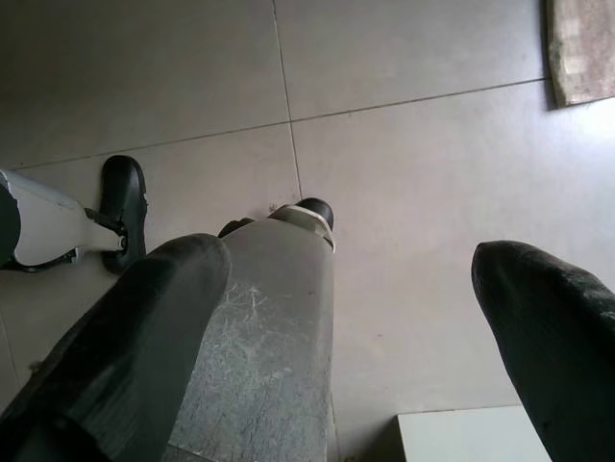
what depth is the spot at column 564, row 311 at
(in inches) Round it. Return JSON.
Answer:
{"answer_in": 3}
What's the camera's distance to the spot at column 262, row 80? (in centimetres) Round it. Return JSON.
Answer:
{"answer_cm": 59}
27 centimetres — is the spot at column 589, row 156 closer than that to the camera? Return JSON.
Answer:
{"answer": false}
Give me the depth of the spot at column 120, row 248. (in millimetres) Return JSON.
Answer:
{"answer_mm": 628}
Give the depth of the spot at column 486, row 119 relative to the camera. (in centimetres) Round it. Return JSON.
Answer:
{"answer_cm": 58}
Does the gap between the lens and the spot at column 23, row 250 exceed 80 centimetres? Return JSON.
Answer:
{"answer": false}
